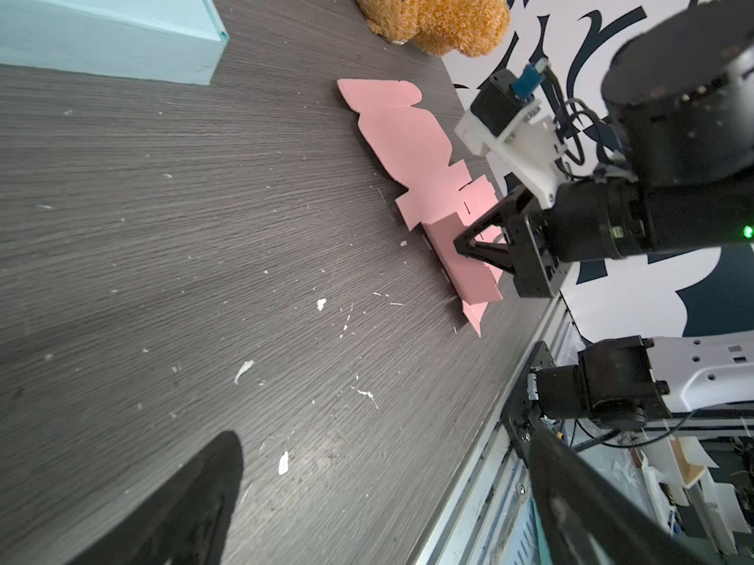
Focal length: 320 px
The vertical direction in the image that takes the gripper away from the light blue box at pixel (161,40) is down.
Side of the light blue box at pixel (161,40) the gripper is on (as seen in the image): right
